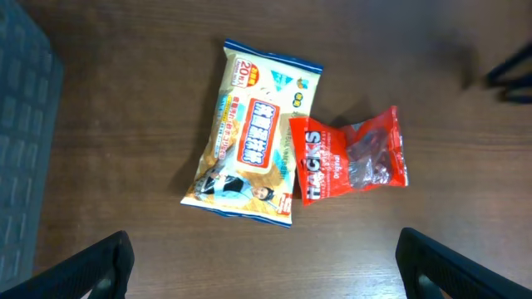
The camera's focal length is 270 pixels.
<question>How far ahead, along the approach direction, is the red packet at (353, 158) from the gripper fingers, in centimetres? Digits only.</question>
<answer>23.4</answer>
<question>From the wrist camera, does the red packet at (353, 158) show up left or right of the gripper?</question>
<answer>right</answer>
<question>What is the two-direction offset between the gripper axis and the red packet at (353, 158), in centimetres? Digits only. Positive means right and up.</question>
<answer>[11.1, -8.8]</answer>
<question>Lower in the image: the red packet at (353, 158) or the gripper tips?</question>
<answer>the gripper tips</answer>
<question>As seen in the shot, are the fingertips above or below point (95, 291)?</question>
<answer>above</answer>
